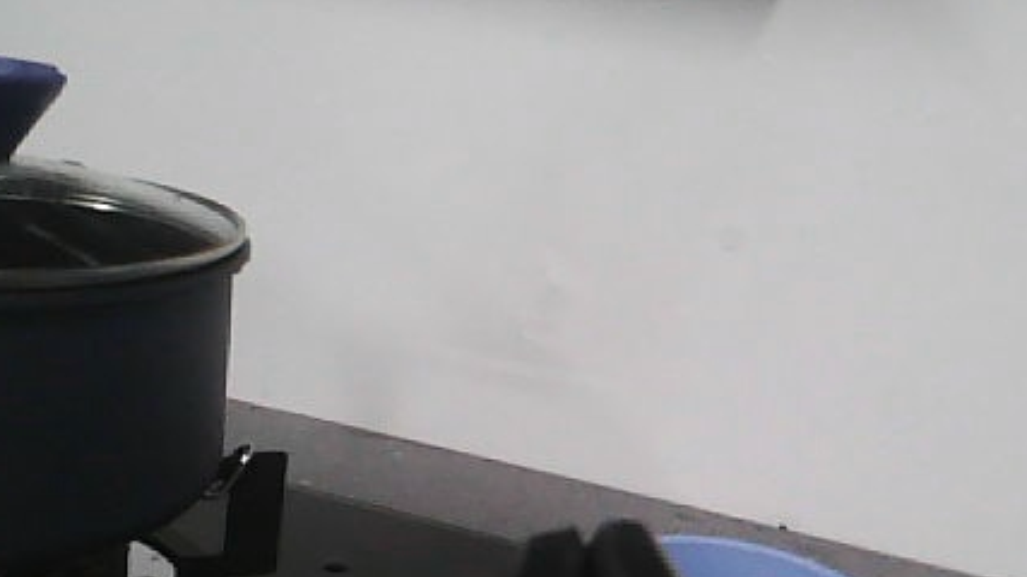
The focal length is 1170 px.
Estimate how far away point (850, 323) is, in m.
0.571
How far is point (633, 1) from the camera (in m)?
0.572
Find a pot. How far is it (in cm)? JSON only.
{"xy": [25, 313], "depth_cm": 31.0}
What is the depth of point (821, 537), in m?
0.595
